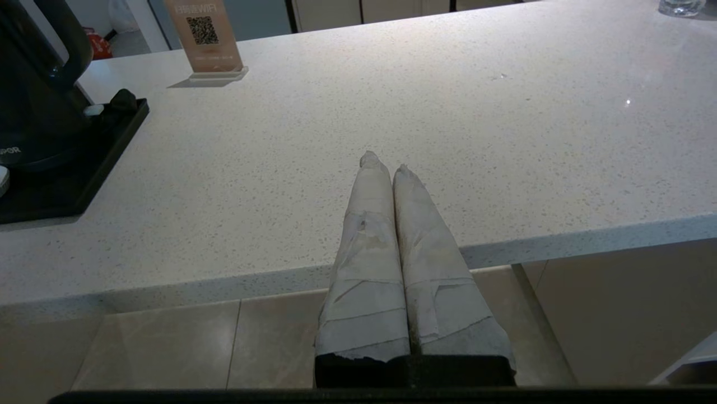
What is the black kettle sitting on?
A black tray
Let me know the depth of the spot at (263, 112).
52.7cm
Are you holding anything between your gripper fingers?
No, nothing.
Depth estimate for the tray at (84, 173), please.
44.4cm
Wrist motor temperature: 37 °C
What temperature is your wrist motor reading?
37 °C
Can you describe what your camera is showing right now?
I see a pale speckled countertop with a black kettle on a black tray at the left and a small sign with a QR code near the back. My two gripper fingers, wrapped in whitish tape, reach in from the bottom, and part of a clear glass shows at the top right. Below the counter's edge there is a tiled floor.
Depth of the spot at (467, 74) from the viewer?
54.2cm
